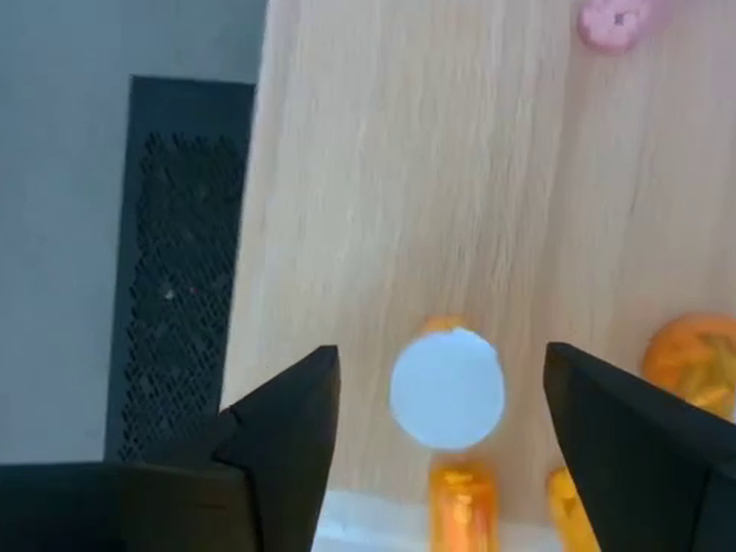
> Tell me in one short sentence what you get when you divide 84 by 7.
Dividing 84 by 7 gives 12.
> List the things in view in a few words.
Black gripper fingers, white-capped bottle, orange objects, pink object, wooden surface, dark perforated panel
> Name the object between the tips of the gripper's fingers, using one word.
Bottle
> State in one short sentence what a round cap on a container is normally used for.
It closes the container so the contents don't spill.
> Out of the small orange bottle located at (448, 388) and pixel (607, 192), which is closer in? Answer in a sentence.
The small orange bottle located at (448, 388) is nearer the lens.
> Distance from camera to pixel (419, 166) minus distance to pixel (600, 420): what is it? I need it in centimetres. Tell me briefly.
About 9.0 cm further away.
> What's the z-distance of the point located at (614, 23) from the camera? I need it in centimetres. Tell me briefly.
15.5 cm, roughly.
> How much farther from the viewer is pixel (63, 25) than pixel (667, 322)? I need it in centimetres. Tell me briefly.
Estimated 112.2 cm.
